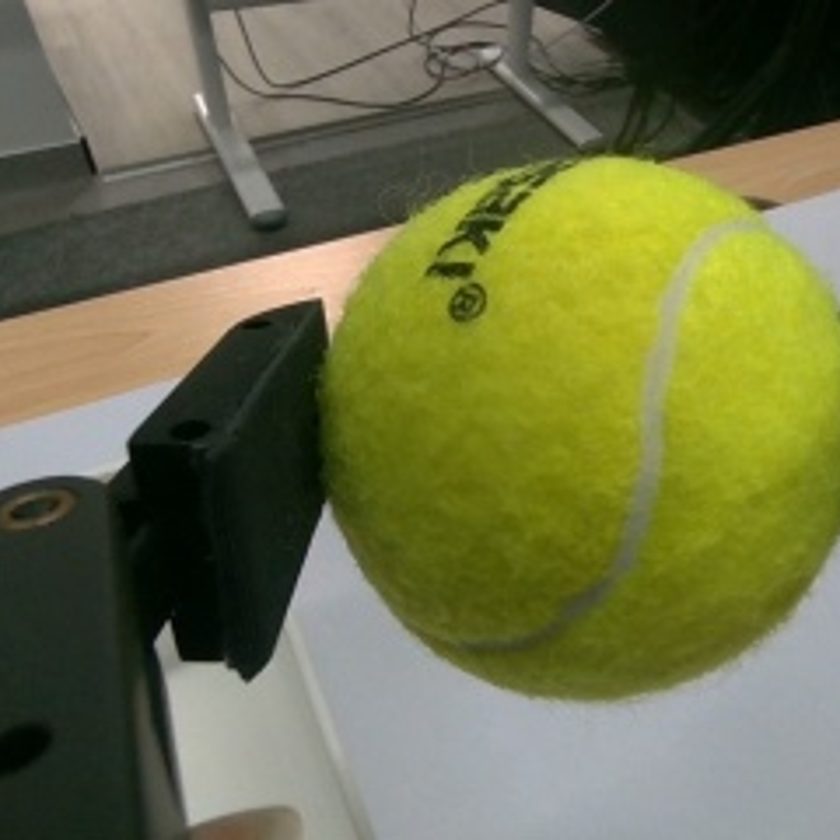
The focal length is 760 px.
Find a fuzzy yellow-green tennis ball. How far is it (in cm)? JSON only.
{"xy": [589, 404], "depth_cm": 7.8}
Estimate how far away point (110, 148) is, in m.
1.65
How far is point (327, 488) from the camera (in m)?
0.10
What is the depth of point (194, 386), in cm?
8.5
